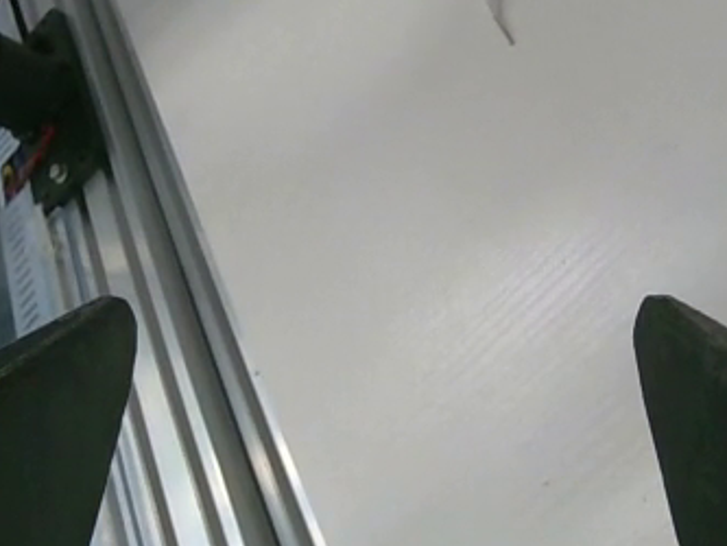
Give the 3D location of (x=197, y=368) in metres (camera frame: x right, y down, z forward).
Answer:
(-0.088, 0.050, 0.468)

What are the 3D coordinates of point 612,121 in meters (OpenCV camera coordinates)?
(0.103, -0.062, 0.344)

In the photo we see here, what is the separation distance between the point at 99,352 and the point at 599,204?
0.810ft

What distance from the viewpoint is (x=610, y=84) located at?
34.9 cm

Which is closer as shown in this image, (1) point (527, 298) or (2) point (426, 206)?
(1) point (527, 298)

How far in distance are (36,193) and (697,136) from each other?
1.557 feet

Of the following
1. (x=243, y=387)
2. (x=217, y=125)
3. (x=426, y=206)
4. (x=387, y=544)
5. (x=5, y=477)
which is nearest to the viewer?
(x=5, y=477)

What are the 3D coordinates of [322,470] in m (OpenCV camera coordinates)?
(-0.018, 0.088, 0.393)

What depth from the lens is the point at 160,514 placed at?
451mm

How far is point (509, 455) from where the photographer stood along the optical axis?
333 millimetres

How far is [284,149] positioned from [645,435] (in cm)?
25.7

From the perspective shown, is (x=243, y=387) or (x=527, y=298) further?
(x=243, y=387)

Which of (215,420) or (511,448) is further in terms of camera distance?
(215,420)

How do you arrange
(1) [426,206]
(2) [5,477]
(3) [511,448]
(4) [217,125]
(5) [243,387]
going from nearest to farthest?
(2) [5,477]
(3) [511,448]
(1) [426,206]
(5) [243,387]
(4) [217,125]

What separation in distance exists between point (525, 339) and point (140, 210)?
0.971 ft

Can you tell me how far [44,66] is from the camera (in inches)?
24.53

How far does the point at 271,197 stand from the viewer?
469 mm

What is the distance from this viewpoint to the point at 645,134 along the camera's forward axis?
0.332 meters

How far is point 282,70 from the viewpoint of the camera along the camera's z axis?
1.622 ft

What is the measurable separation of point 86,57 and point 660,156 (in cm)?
47.1

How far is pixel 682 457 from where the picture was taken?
0.417 feet

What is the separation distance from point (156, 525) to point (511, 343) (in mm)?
219

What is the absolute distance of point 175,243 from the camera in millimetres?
516
